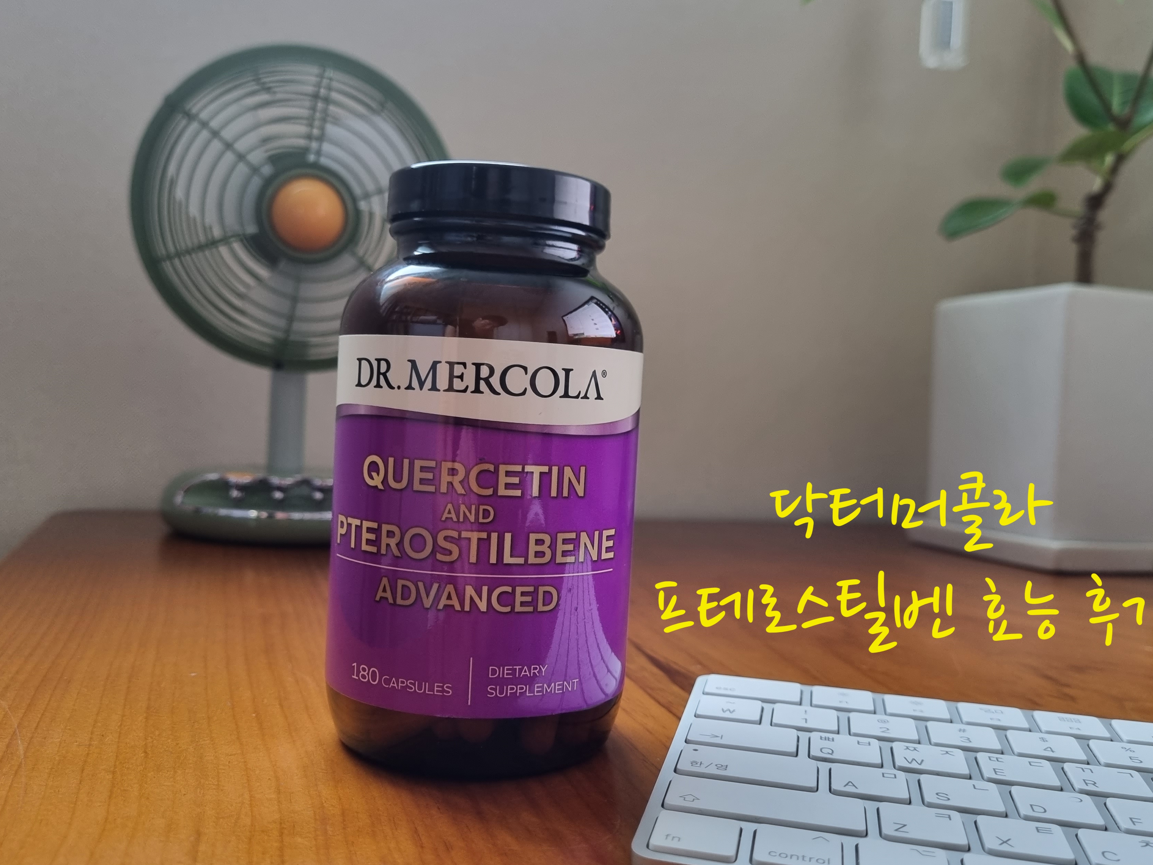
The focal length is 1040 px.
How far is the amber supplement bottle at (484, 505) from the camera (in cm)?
26.5
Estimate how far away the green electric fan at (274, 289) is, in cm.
60.2
